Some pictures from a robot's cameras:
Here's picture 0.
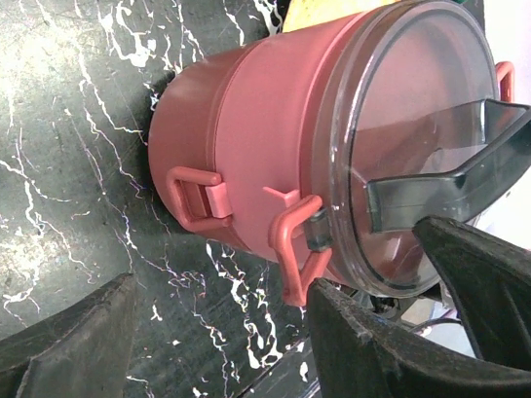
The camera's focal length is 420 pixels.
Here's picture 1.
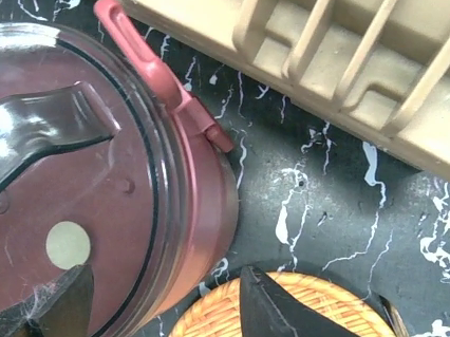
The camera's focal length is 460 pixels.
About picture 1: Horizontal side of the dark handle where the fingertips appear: right
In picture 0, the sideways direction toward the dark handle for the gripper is right.
